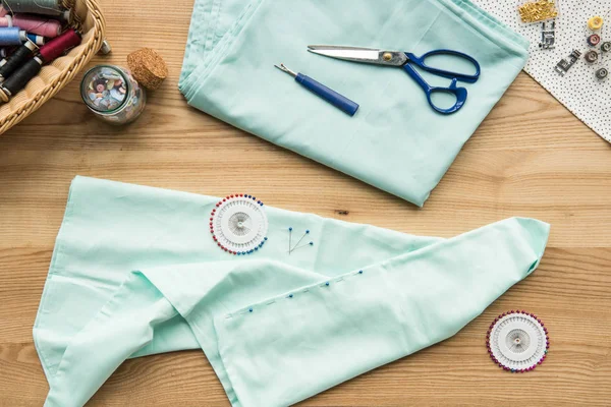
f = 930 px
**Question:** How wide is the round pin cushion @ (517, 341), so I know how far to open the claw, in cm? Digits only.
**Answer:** 8.1

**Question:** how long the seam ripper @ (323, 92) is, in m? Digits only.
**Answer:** 0.121

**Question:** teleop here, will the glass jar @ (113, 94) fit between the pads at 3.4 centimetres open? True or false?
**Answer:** False

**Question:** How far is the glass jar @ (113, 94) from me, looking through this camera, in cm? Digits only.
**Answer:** 117.6

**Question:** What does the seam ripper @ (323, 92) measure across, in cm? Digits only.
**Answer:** 1.6

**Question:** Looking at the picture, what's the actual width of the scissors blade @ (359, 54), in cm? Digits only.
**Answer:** 1.8

